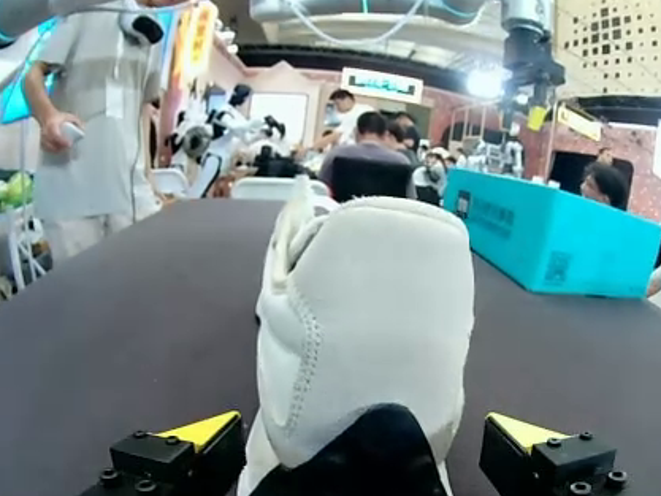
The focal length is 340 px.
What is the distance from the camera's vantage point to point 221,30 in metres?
5.089

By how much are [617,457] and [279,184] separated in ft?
4.368

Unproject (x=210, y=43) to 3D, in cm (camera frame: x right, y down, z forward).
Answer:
(-199.0, -335.3, 442.0)

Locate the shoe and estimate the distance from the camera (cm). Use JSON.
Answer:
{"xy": [359, 366], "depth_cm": 7.3}

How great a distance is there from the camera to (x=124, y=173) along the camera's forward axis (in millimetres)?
827

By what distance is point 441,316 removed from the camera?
76 millimetres

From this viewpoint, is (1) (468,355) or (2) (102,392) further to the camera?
(1) (468,355)

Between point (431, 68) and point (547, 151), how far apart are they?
285.8cm

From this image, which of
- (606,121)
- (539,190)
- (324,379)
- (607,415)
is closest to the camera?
(324,379)

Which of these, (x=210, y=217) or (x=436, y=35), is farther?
(x=436, y=35)

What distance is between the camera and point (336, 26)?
5.409 metres

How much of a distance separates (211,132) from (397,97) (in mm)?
4644

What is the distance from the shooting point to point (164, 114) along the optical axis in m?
3.653

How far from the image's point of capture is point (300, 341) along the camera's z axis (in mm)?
82

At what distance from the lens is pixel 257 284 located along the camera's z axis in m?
0.338

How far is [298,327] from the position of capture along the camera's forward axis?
0.083m

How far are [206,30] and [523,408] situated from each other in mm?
5763

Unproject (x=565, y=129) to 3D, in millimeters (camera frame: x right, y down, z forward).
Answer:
(4104, -2354, 4692)
